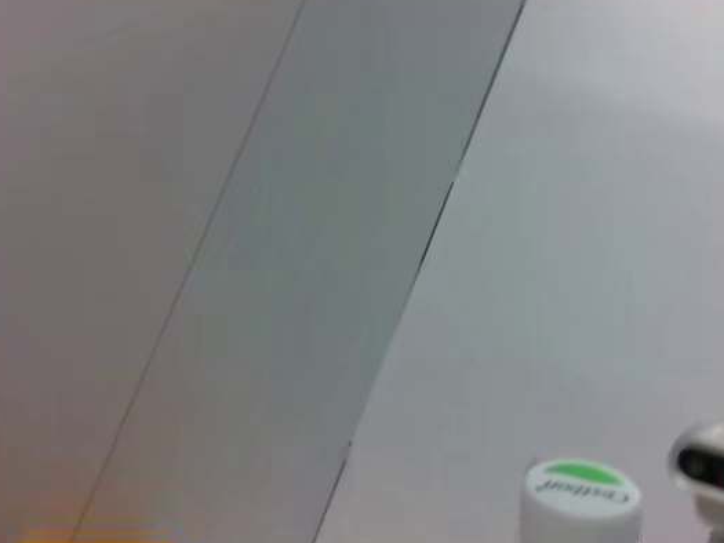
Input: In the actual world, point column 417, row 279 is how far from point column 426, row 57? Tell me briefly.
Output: I'd say 25.9 cm.
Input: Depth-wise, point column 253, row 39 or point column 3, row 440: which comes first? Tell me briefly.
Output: That's point column 3, row 440.
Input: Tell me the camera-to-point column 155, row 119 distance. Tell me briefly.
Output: Estimated at 49.6 cm.
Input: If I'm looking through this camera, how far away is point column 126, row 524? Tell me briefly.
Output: Maybe 59.7 cm.
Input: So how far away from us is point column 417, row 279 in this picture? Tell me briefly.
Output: Approximately 94.3 cm.
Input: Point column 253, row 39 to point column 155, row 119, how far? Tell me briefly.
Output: That's roughly 10.1 cm.
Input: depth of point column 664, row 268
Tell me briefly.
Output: It's about 86.9 cm away.
